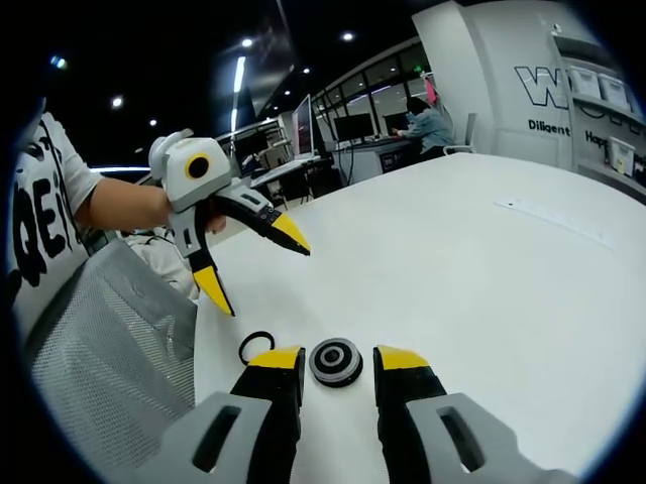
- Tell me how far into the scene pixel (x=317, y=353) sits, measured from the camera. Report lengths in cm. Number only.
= 16.0
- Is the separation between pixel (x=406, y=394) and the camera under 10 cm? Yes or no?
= yes
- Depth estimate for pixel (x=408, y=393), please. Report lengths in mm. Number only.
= 58
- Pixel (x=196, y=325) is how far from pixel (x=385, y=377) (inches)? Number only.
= 11.5
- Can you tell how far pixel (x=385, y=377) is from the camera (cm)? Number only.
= 7.1
